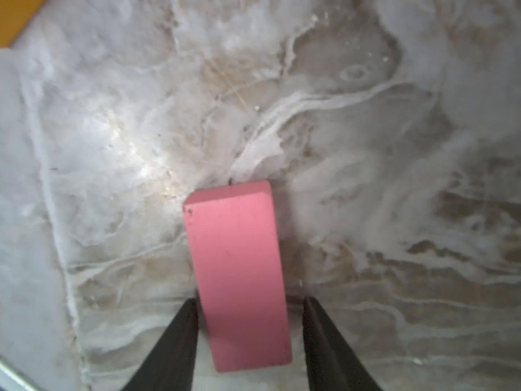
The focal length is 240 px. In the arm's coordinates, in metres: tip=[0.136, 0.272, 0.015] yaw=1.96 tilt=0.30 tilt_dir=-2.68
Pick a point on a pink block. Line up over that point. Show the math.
Pink block: pixel (240, 276)
Going straight down, the gripper lands at: (253, 311)
Gap right in the picture ~ -0.004 m
Gap up in the picture ~ 0.021 m
Picture right, in the arm's axes = (cos(yaw), sin(yaw)) = (cos(1.96), sin(1.96)) = (-0.379, 0.925)
Picture up, in the arm's axes = (-sin(yaw), cos(yaw)) = (-0.925, -0.379)
Move = gap right * picture right + gap up * picture up = -0.004 * (-0.379, 0.925) + 0.021 * (-0.925, -0.379) = (-0.018, -0.012) m
Goal = tip + move = (0.136, 0.272) + (-0.018, -0.012) = (0.118, 0.260) m
Length of the move = sqrt((-0.018)**2 + (-0.012)**2) = 0.022 m
Already lined up (within 0.02 m)? 0.022 >= 0.02, so no
